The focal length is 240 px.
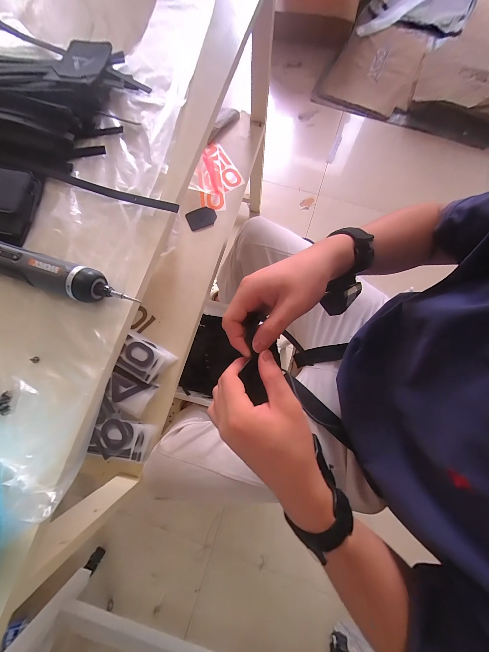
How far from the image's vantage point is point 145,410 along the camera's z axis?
57.9 cm

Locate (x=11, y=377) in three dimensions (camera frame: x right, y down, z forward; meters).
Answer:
(-0.245, 0.054, 0.257)

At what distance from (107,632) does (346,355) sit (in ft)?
3.120

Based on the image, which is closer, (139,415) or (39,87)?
(39,87)

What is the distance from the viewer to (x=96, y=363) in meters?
0.261

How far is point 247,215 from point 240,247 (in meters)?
0.671

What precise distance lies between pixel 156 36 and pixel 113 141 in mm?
201

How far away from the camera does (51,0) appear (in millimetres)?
390

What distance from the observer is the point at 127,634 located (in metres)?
0.650

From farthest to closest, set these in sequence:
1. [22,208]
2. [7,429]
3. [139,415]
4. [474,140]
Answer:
[474,140], [139,415], [22,208], [7,429]

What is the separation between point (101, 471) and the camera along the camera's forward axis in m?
0.552

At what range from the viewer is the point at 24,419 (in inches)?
9.73

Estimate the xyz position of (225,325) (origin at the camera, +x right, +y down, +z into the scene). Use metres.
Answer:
(-0.020, 0.000, 0.252)

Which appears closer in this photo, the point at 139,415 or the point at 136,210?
the point at 136,210

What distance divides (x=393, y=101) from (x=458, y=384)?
1.795 m

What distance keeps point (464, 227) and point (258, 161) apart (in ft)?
2.648

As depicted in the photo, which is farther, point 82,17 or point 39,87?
point 82,17

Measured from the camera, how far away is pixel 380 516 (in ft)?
1.188

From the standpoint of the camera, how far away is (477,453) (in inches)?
7.85

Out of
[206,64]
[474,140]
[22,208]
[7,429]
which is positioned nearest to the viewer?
[7,429]

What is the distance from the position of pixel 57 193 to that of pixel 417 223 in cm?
47.4

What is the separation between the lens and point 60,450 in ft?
0.783

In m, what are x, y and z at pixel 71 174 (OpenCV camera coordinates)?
(-0.224, -0.197, 0.317)
